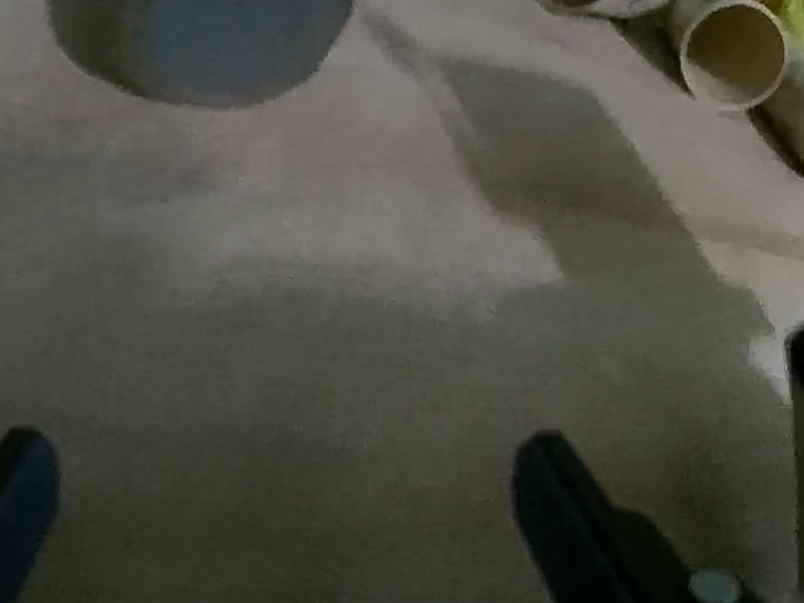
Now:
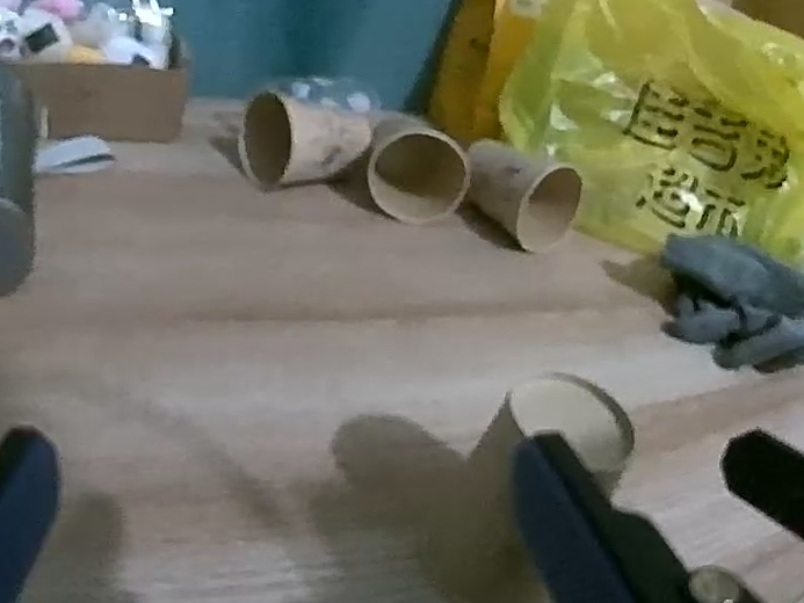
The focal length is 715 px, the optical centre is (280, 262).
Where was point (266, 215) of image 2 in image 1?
[561, 45]
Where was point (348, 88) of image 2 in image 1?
out of view
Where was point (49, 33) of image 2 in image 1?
out of view
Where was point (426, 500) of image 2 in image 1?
[783, 527]
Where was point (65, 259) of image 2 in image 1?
[331, 52]
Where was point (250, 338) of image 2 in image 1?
[598, 241]
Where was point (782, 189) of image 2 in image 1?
out of view
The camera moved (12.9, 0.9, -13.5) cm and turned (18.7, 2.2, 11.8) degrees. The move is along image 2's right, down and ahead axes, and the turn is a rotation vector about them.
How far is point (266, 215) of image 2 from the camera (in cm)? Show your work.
In image 1: (561, 45)
Lens distortion: too large to triangulate
Depth: about 49.8 cm
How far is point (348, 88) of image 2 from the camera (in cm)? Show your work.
In image 1: out of view, so can't triangulate
Depth: about 59.3 cm
